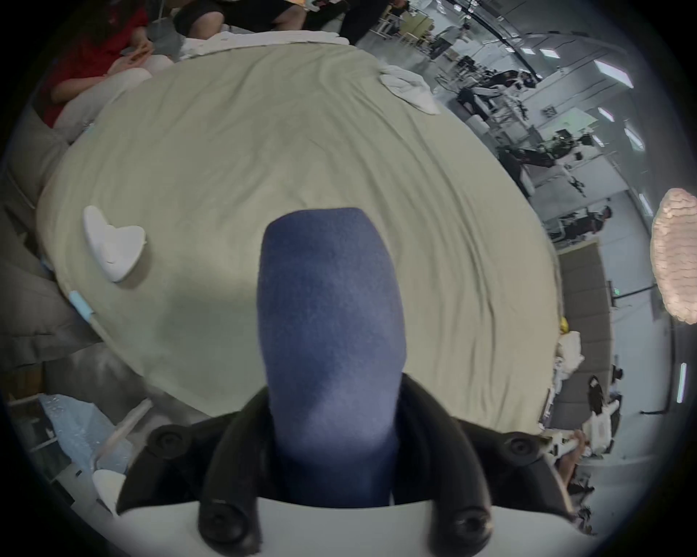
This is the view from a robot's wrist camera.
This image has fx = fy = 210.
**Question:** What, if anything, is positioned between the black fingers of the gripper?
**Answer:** A blue, soft-looking object with a rounded end is between the gripper's fingers.

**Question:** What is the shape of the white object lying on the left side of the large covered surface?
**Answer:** It has a curved shape resembling a lopsided heart or a letter V.

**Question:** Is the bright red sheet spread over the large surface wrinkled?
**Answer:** The sheet is pale green, and it is wrinkled.

**Question:** Please estimate how far pixel column 204, row 283 lies from the bed at column 227, row 151. Measure in centimetres. Just the number.
**Answer:** 18.3

**Question:** Give me the range from the camera to the bed at column 227, row 151. Measure in centimetres. Just the number.
**Answer:** 21.2

**Question:** What's the as-the-crow-flies distance from pixel column 356, row 157 to pixel column 245, row 152? Measure in centimetres. Just the number.
**Answer:** 17.3

**Question:** Which one is more distant from the lens: pixel column 245, row 152 or pixel column 193, row 285?
**Answer:** pixel column 245, row 152

